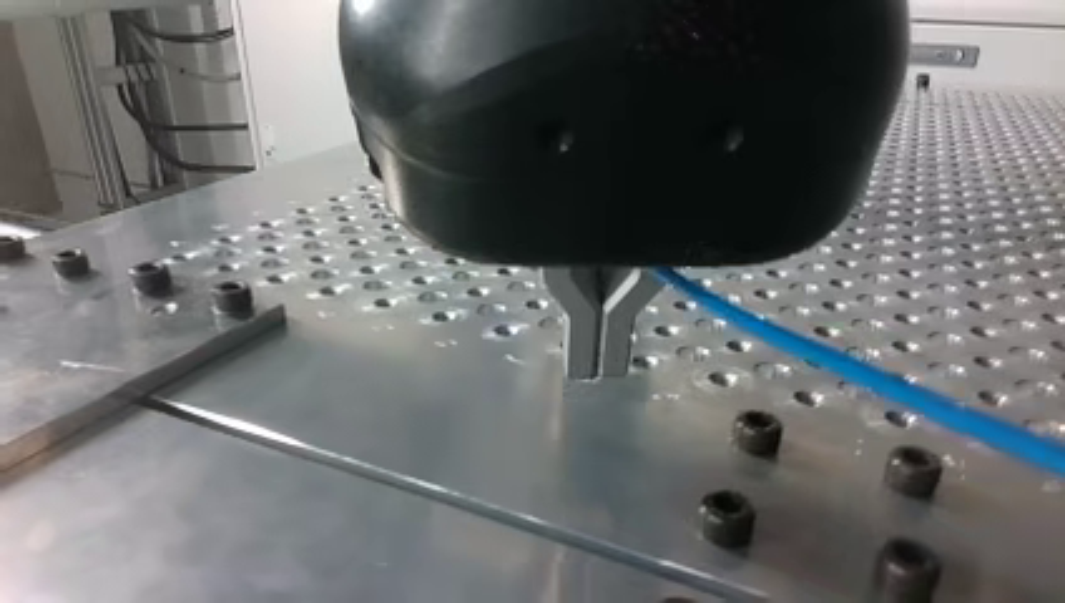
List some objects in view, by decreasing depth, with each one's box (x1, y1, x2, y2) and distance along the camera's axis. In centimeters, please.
black socket head bolt: [0, 236, 25, 261], 25.0 cm
black socket head bolt: [53, 249, 90, 279], 23.5 cm
black socket head bolt: [128, 261, 173, 296], 21.5 cm
black socket head bolt: [211, 281, 254, 317], 20.3 cm
flat metal plate: [0, 226, 284, 470], 18.3 cm
flat metal plate: [60, 90, 1065, 600], 16.0 cm
black socket head bolt: [731, 410, 784, 457], 15.7 cm
black socket head bolt: [884, 445, 942, 500], 14.6 cm
flat metal plate: [0, 412, 691, 603], 14.0 cm
black socket head bolt: [698, 490, 756, 550], 13.3 cm
black socket head bolt: [874, 538, 942, 603], 12.2 cm

